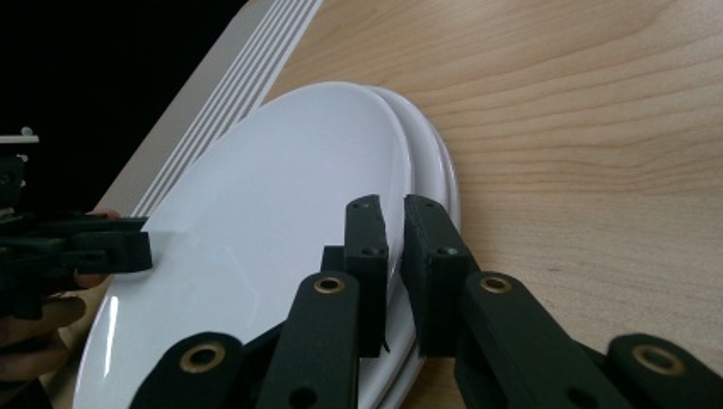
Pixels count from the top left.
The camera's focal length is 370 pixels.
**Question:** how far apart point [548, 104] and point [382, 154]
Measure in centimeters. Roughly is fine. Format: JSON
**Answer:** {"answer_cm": 7}

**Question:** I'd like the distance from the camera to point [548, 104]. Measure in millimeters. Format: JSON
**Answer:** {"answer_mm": 145}

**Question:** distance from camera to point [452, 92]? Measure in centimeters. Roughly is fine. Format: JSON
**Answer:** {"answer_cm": 18}

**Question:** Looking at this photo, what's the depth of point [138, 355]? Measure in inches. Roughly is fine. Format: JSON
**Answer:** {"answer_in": 8}

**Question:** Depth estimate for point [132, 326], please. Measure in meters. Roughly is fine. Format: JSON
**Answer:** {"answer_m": 0.20}

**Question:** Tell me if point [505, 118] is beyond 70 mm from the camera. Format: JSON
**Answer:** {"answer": true}

